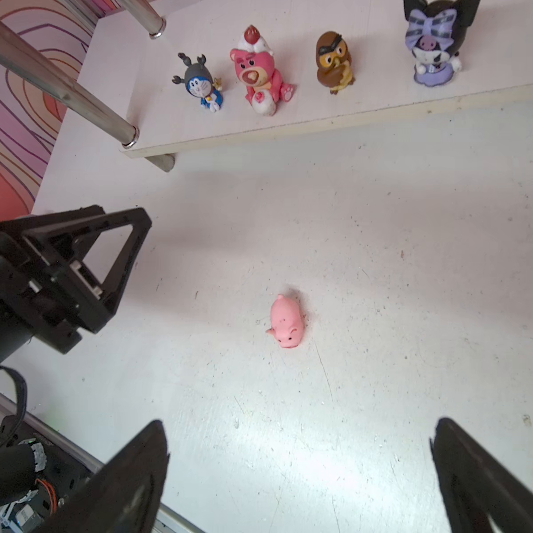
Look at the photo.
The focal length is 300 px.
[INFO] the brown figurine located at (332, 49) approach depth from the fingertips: 232 millimeters
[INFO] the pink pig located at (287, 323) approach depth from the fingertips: 179 millimeters
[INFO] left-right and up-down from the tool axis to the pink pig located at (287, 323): Left: 13 millimeters and down: 92 millimeters
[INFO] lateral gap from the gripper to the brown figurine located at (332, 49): Right: 26 millimeters
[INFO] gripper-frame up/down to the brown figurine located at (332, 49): Up: 127 millimeters
